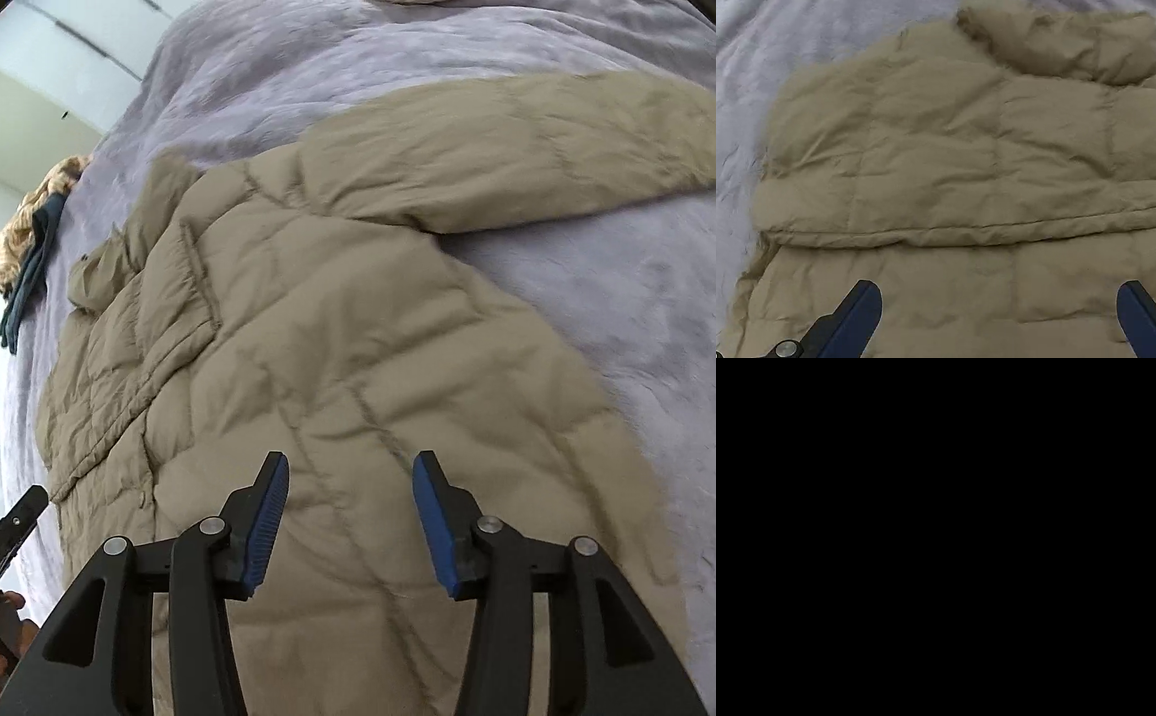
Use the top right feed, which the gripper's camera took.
**Question:** The tan puffer jacket near column 986, row 164 and pixel column 796, row 12: which of them is farther from the lens? Answer in a sentence.
**Answer:** Pixel column 796, row 12 is more distant.

**Question:** I'm wondering how far the tan puffer jacket near column 986, row 164 is from pixel column 981, row 124. Report lengths in m. Answer in a sentence.
**Answer:** It's about 0.04 metres.

**Question:** What's the distance to pixel column 943, row 332 from the camera position? Report lengths in m. Answer in a sentence.
**Answer:** I'd say 0.16 metres.

**Question:** I want to know how far pixel column 752, row 331 is from the camera. Report lengths in m. Answer in a sentence.
**Answer:** It's about 0.16 metres away.

